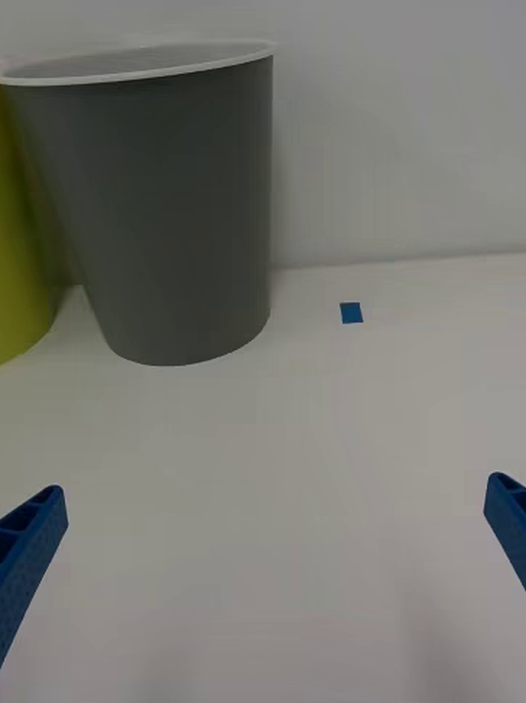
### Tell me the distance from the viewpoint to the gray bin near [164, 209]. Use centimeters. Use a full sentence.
The gray bin near [164, 209] has a depth from the camera of 39.5 centimeters.

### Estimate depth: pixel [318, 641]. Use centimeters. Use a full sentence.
The depth of pixel [318, 641] is 27.6 centimeters.

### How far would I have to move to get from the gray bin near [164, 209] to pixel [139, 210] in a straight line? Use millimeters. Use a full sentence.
The 3D distance between the gray bin near [164, 209] and pixel [139, 210] comes to 17 millimeters.

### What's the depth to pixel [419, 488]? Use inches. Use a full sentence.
Along the camera's viewing axis, pixel [419, 488] is 13.8 inches out.

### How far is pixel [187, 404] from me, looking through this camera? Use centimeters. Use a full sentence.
Pixel [187, 404] has a depth from the camera of 43.7 centimeters.

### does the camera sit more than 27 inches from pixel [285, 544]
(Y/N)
N

